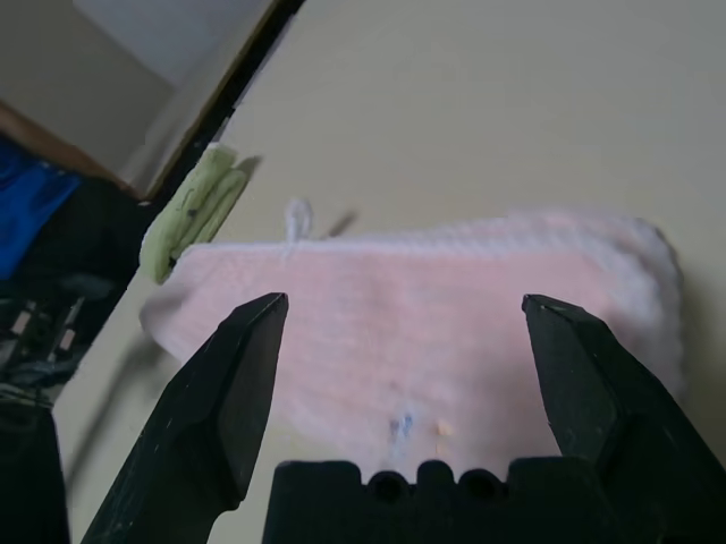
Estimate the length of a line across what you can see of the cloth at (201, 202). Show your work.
Real span ≈ 21.1 cm
Edges: (149, 275), (236, 155)
Apparent span = √((236 − 149)² + (275 − 155)²) = 148 px
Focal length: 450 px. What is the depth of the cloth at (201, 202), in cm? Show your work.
Depth = focal length × real span ÷ apparent span = 450 × 21.1 ÷ 148 = 64.2 cm
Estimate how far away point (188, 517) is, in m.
0.074
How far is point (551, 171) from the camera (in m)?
0.218
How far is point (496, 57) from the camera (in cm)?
31.0
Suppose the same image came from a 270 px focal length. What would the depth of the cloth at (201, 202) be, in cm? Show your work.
Depth = focal length × real span ÷ apparent span = 270 × 21.1 ÷ 148 = 38.5 cm
